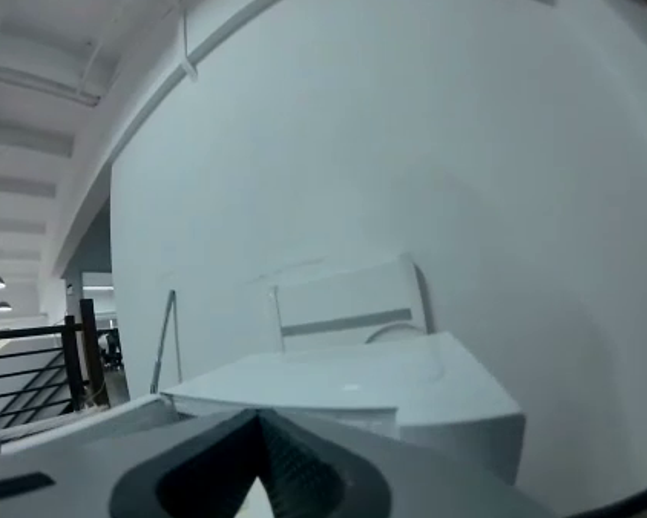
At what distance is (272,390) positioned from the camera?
0.257m

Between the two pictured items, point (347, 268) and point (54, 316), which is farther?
point (54, 316)

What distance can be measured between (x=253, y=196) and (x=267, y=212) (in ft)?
0.263

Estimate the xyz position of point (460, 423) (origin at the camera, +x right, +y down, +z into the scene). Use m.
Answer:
(0.103, 0.108, 0.134)

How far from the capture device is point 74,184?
5.338ft

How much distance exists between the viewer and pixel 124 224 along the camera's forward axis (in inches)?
41.20

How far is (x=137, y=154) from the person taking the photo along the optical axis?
106.1 cm

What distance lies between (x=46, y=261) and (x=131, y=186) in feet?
14.252

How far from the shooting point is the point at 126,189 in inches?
42.34

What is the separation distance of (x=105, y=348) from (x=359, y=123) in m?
6.745

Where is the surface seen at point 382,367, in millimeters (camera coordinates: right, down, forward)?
(84, 140, 294)

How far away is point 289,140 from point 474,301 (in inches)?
24.79

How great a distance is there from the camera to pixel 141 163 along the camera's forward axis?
1022 millimetres

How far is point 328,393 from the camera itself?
231 millimetres

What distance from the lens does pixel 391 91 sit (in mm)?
570

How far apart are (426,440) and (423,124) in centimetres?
62.0

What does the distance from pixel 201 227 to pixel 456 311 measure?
0.811 m

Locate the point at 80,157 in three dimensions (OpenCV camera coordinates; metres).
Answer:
(-2.542, -1.283, 1.601)

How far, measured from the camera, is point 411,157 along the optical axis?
0.541 meters

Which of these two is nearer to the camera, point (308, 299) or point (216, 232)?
point (308, 299)

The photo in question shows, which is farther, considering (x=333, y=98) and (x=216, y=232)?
(x=216, y=232)

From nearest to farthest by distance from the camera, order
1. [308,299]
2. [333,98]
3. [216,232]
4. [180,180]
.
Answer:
1. [308,299]
2. [333,98]
3. [216,232]
4. [180,180]

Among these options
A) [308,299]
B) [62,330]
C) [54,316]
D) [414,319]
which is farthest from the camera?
[54,316]
